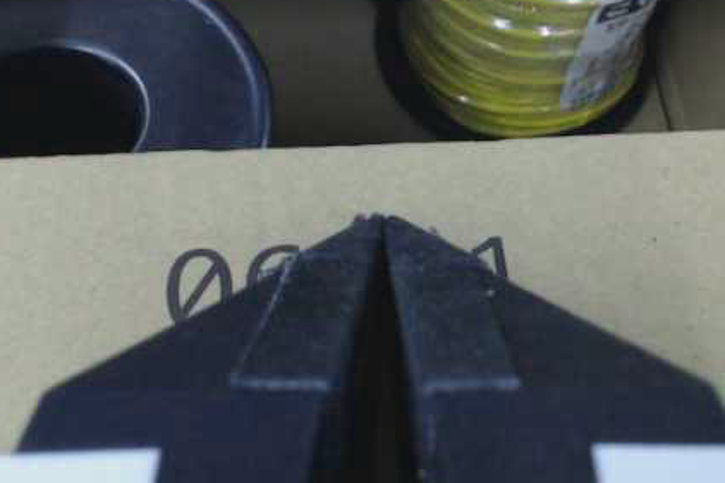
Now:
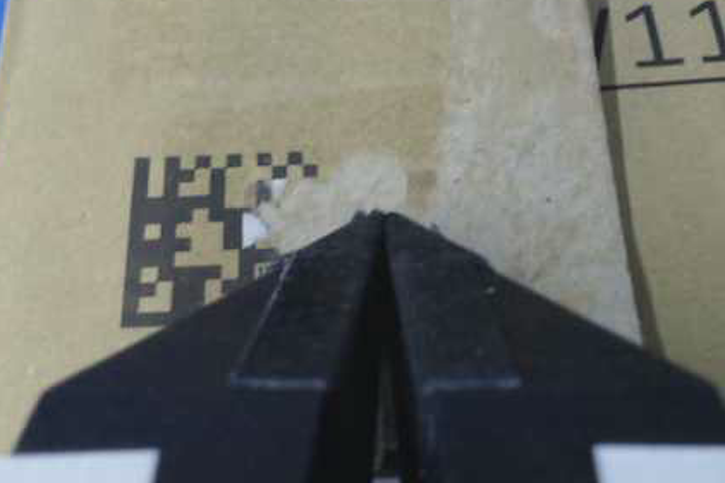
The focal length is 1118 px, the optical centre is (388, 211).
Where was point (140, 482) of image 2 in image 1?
on the gripper
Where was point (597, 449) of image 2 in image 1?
on the gripper
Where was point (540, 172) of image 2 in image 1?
hidden
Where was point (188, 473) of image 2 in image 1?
on the gripper
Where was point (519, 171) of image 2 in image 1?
hidden
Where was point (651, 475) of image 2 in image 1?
on the gripper
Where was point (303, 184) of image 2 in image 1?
out of view
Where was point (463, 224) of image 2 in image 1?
out of view
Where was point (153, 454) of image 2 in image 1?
on the gripper
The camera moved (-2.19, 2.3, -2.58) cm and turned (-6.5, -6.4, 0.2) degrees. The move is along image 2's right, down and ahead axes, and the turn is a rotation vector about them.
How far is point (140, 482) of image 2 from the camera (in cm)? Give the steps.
Same point in image 1: it moves with the camera, so can't triangulate
Estimated depth ~ 8.1 cm
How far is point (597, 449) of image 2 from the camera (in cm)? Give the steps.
Same point in image 1: it moves with the camera, so can't triangulate
Estimated depth ~ 8.5 cm
